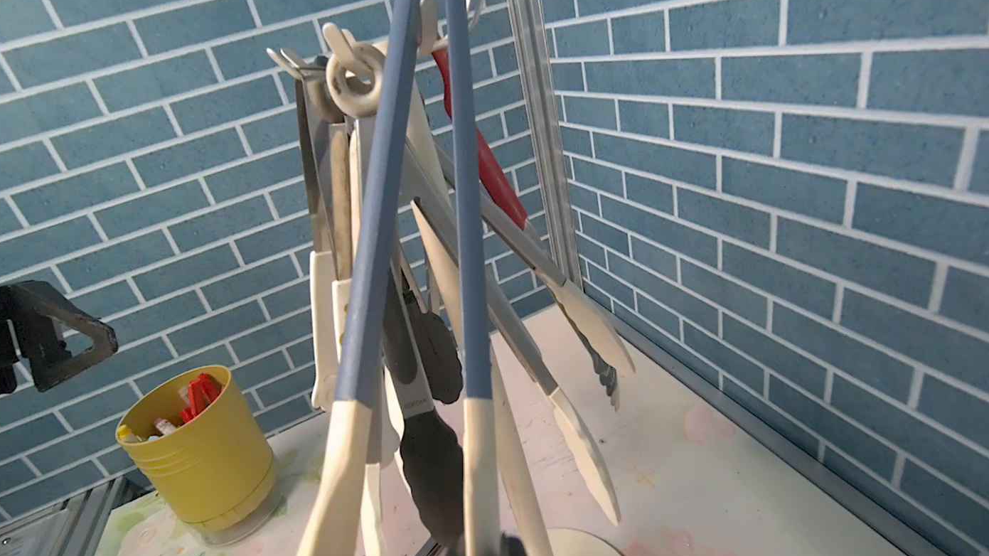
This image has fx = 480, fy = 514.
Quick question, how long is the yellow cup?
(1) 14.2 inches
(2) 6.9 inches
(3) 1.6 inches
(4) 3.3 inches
(2)
